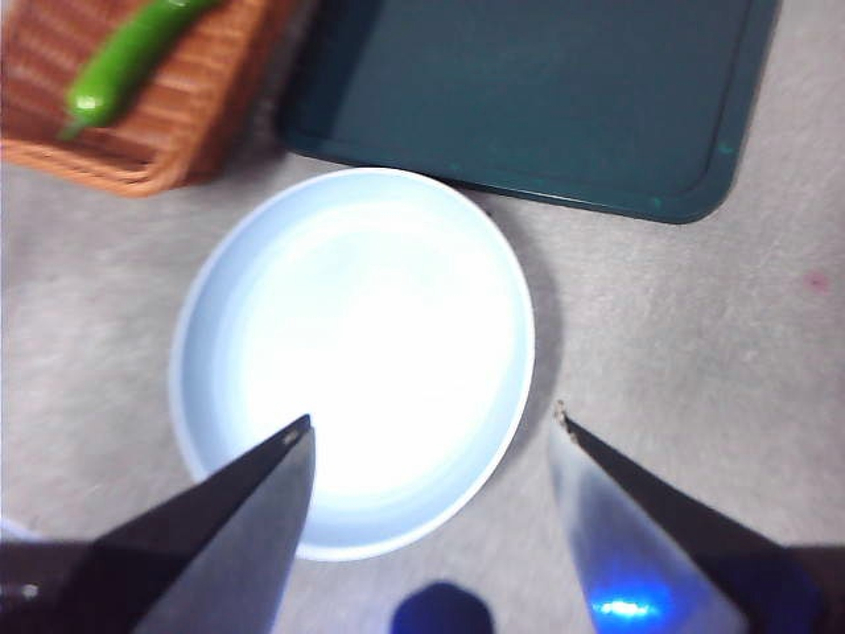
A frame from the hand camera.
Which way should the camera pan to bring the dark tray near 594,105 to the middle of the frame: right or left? Right.
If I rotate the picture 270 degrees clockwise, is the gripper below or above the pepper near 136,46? Above.
